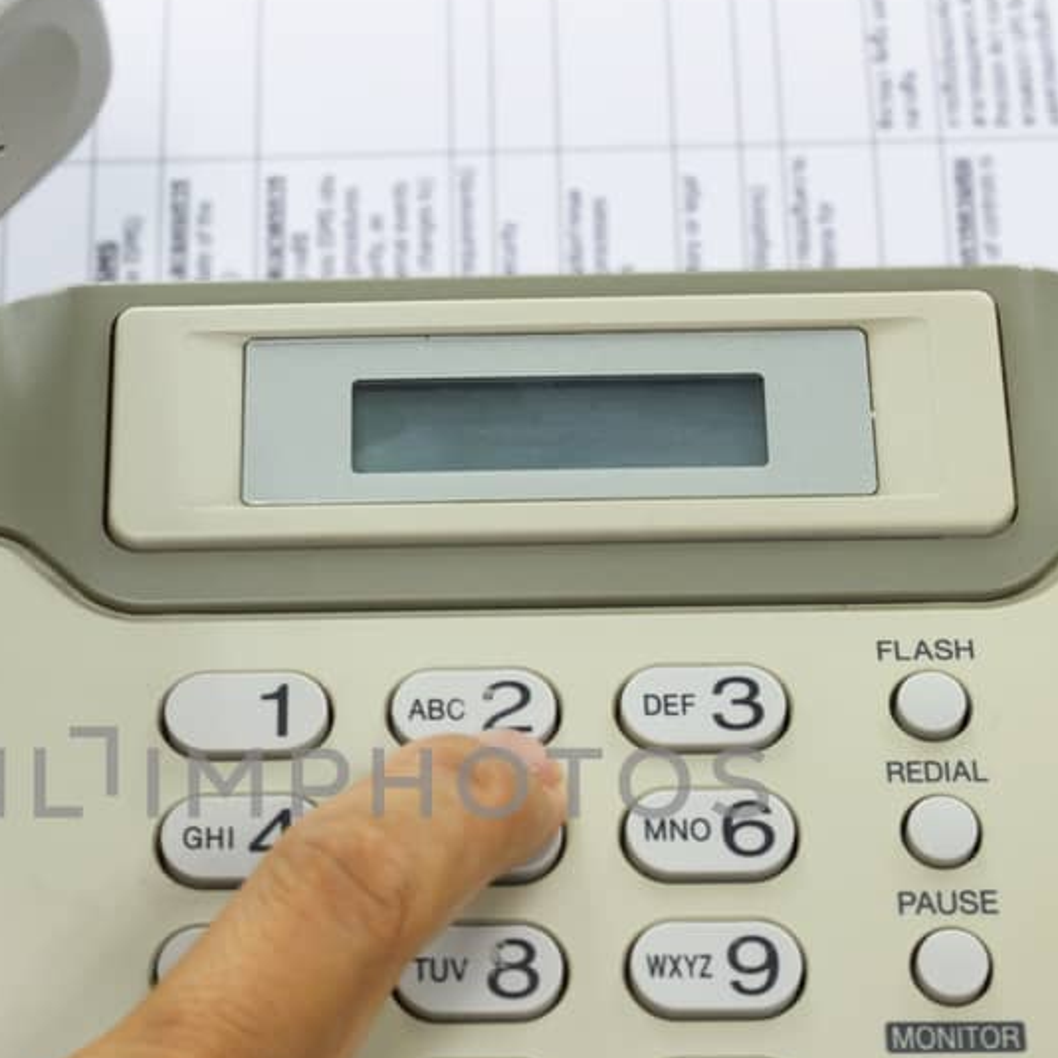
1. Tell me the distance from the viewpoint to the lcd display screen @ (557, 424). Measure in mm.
That's 418 mm.
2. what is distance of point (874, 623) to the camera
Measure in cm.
I'd say 39.6 cm.
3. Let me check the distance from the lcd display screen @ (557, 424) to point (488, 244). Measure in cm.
About 4.3 cm, straight-line.
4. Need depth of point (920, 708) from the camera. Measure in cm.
It's 38.8 cm away.
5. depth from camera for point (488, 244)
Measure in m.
Maybe 0.450 m.
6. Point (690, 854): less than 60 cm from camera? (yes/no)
Yes.
